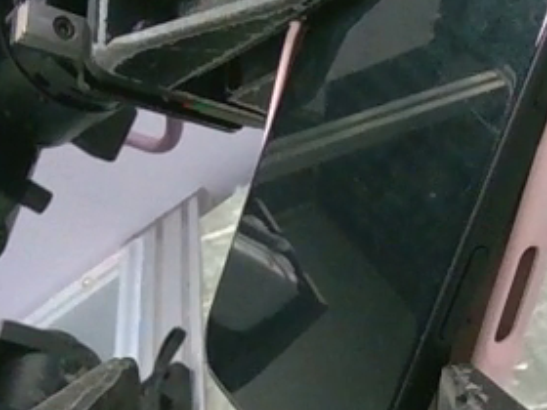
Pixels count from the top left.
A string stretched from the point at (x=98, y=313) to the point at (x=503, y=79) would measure 64.8 cm.
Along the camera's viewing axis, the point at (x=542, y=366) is 42.0 cm out.
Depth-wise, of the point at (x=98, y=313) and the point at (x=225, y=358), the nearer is the point at (x=225, y=358).
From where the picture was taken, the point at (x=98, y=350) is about 70.6 cm away.
